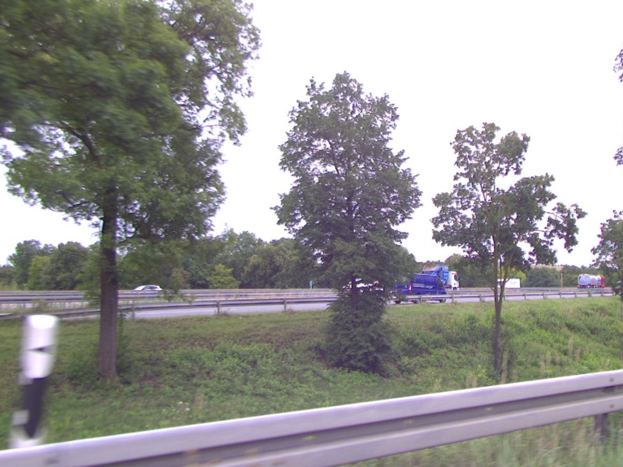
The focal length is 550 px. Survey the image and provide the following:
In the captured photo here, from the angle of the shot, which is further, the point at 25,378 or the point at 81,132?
the point at 25,378

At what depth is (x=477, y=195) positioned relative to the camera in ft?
90.8

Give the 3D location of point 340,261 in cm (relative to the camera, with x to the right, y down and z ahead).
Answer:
(114, 101, 2076)

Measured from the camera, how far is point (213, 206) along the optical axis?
16984mm

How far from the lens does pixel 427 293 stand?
37.0 m

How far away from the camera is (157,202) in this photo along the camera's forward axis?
49.4ft

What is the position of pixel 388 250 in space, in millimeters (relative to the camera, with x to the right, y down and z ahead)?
(3125, 661, 21778)

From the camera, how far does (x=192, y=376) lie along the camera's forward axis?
18.2 m

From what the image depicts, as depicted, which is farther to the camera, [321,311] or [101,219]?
[321,311]

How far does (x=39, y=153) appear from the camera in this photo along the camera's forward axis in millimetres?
5381

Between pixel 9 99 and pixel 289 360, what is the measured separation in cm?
1812

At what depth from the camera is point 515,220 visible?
29303 millimetres

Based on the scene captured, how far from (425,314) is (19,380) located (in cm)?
2341

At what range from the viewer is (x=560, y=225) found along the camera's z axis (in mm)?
25561

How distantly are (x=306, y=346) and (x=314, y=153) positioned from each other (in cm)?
811

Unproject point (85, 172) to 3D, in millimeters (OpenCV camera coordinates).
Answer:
(-5981, -1546, 15213)

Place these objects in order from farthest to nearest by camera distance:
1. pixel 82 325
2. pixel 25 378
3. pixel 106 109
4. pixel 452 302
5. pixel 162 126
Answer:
pixel 452 302, pixel 82 325, pixel 25 378, pixel 162 126, pixel 106 109

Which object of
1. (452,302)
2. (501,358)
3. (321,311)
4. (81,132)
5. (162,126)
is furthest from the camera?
(452,302)

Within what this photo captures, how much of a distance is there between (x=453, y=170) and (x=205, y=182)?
16.0 m

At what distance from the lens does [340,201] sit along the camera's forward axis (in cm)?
2201

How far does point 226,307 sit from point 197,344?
4629mm

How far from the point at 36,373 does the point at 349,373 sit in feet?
36.2
